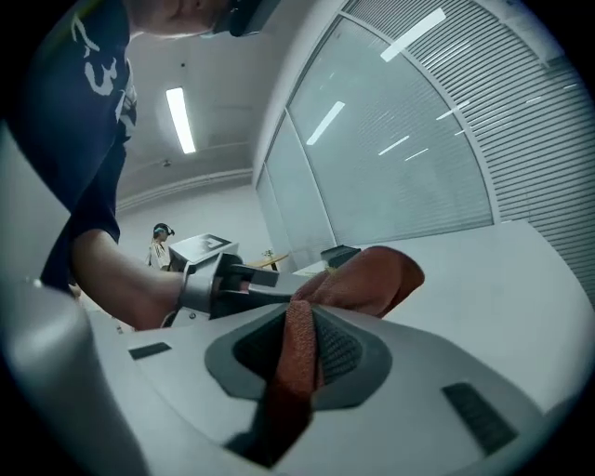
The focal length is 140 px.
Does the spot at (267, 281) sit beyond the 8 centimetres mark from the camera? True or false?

true

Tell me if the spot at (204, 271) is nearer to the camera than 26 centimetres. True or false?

true

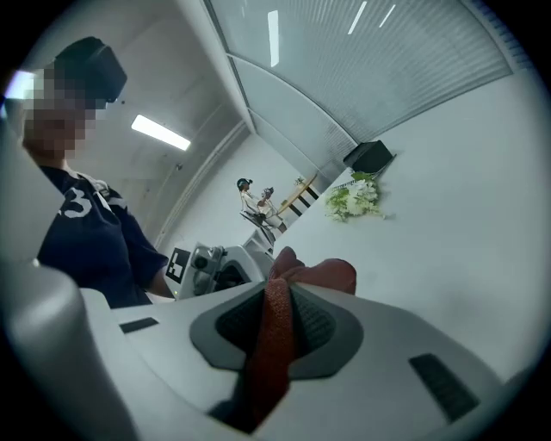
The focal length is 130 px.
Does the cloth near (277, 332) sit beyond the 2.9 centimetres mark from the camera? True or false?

true

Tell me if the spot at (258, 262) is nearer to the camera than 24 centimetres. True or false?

true

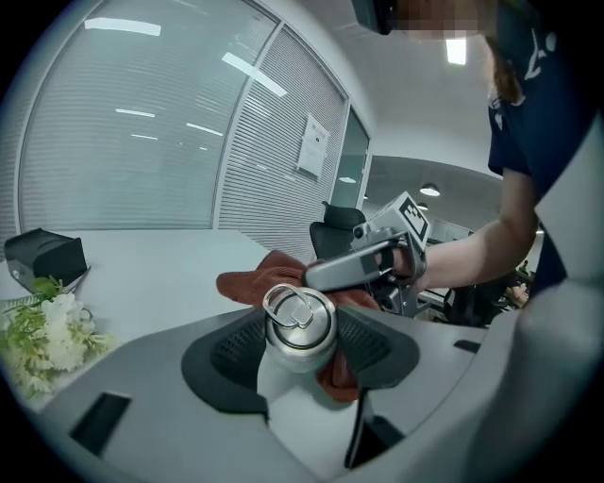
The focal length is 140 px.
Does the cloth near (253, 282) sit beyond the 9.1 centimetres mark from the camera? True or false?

true

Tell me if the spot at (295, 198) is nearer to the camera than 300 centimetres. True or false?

true

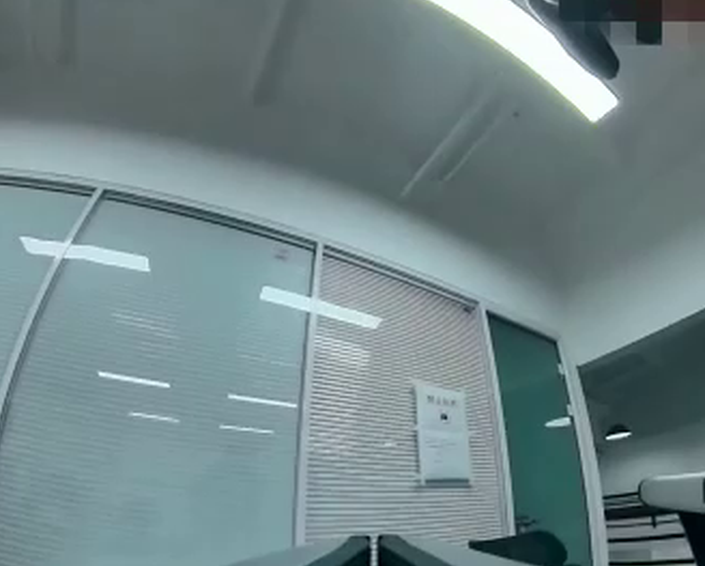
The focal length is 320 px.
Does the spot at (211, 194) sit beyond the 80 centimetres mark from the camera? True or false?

true

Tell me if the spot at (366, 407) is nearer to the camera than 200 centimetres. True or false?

true

